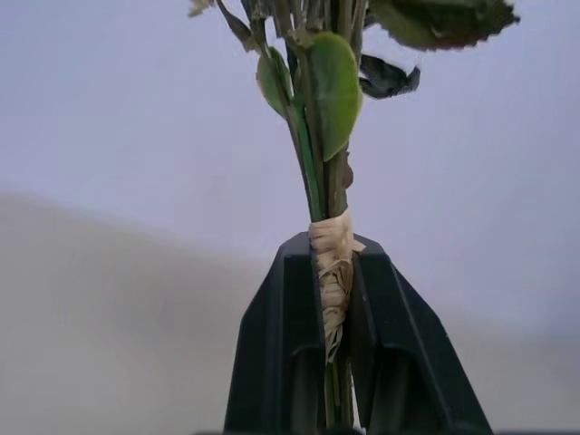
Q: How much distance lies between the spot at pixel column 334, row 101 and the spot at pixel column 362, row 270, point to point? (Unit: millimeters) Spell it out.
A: Thirty-six millimetres.
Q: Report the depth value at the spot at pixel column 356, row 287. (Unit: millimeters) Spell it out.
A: Seventy-three millimetres.
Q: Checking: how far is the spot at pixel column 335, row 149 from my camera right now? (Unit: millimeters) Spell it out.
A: Seventy-six millimetres.
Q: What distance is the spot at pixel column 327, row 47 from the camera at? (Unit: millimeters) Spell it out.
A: Seventy-four millimetres.
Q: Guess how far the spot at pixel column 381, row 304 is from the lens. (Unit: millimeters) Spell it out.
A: Sixty-seven millimetres.
